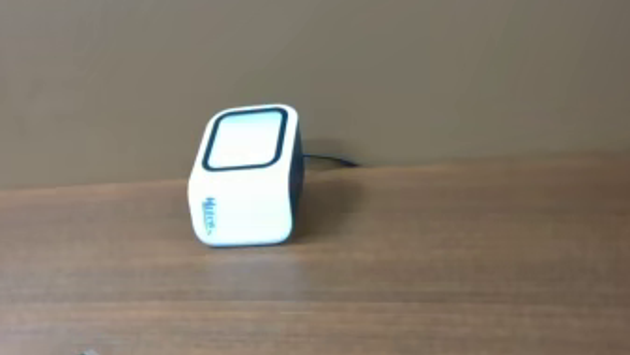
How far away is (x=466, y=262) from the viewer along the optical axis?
18.14 inches

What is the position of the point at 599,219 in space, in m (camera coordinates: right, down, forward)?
(0.229, 0.034, 0.489)

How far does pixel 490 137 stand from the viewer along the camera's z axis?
61.5 cm

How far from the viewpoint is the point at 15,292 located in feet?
1.689

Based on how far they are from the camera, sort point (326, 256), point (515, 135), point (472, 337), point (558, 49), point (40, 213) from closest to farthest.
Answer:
point (472, 337), point (326, 256), point (558, 49), point (515, 135), point (40, 213)

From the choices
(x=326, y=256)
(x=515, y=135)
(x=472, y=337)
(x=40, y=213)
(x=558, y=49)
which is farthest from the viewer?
(x=40, y=213)

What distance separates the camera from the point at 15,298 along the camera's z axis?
50.8 cm

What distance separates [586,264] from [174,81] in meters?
0.434

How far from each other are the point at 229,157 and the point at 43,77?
0.896 feet

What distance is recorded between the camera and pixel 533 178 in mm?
570

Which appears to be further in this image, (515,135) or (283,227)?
(515,135)

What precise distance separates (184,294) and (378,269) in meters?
0.154

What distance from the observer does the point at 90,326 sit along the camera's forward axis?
45.5cm

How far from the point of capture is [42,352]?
43.4 cm

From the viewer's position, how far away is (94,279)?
519 millimetres

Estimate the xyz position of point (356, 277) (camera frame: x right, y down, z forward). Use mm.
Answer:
(32, 77, 466)

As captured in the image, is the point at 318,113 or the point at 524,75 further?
the point at 318,113

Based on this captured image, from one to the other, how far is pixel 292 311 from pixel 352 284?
0.166ft

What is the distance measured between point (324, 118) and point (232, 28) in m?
0.130

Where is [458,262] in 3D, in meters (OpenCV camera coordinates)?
(0.109, 0.065, 0.462)

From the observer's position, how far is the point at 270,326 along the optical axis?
424 mm

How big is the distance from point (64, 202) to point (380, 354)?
17.70 inches
